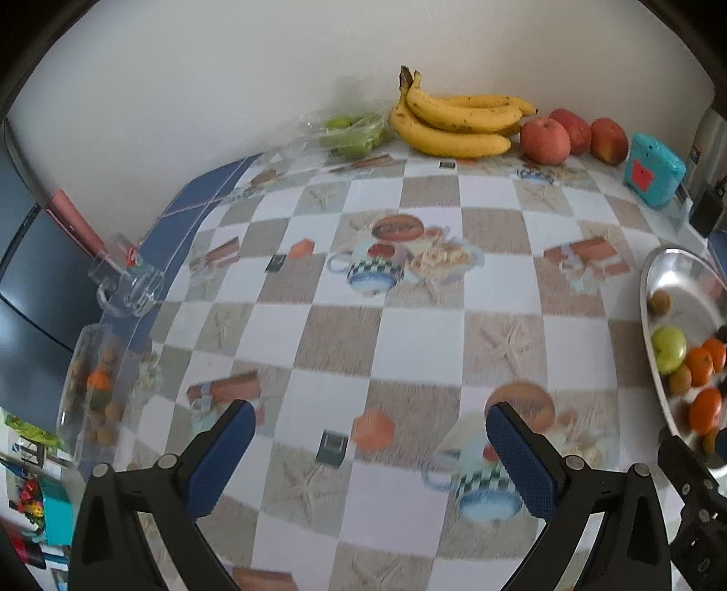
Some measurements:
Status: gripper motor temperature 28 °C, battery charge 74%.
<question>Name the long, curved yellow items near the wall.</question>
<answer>Bananas</answer>
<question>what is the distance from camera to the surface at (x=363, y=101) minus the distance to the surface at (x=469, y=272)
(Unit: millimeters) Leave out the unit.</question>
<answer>153</answer>
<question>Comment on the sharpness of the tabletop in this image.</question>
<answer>Fairly sharp</answer>
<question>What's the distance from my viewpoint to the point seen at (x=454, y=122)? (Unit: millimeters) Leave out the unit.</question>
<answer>281</answer>
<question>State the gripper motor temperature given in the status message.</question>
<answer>28 °C</answer>
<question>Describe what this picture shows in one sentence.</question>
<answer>A black gripper is held over a table with a checked, patterned tablecloth, with fruit along the far edge and a metal bowl of fruit on the right.</answer>
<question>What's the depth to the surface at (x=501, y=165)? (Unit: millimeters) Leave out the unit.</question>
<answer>292</answer>
